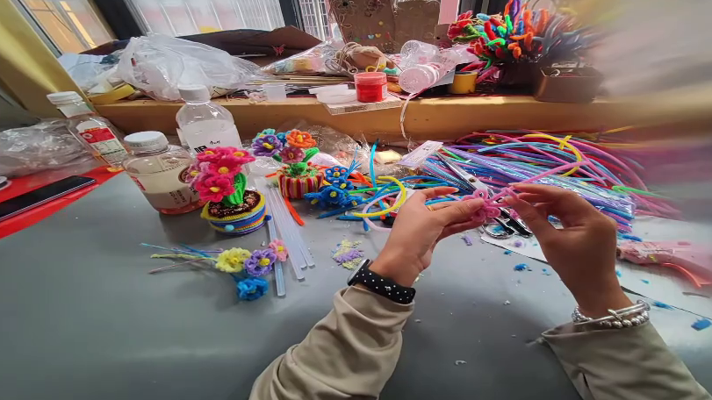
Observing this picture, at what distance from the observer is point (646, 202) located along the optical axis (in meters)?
0.376

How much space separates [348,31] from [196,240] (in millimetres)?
1034

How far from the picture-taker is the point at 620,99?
1.488ft

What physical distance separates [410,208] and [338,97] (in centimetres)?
35.5

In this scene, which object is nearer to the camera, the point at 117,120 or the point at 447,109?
the point at 447,109

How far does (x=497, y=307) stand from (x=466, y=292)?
1.29 inches

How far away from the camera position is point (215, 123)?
1.145ft

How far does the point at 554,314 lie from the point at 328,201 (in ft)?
1.002

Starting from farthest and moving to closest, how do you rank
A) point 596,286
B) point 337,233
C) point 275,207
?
1. point 275,207
2. point 337,233
3. point 596,286

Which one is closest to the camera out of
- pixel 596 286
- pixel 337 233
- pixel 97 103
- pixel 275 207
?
pixel 596 286

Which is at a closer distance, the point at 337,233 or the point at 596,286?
the point at 596,286

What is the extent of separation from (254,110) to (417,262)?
0.544 metres

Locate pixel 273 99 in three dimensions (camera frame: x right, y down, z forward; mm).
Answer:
(-176, -288, 573)

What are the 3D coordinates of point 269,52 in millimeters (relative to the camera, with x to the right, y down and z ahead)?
(-284, -637, 840)

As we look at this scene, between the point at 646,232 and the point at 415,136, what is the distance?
42.4 cm

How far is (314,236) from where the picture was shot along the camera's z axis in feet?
1.279

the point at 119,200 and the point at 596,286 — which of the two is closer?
the point at 596,286

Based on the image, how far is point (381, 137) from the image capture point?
24.42 inches

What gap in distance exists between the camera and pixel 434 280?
12.76 inches

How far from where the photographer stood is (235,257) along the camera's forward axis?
1.039 ft

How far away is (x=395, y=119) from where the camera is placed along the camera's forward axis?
53.1 cm

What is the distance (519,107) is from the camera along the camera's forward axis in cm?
47.8

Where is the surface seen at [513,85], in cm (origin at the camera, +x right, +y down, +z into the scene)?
(33.7, -32.3, 52.5)
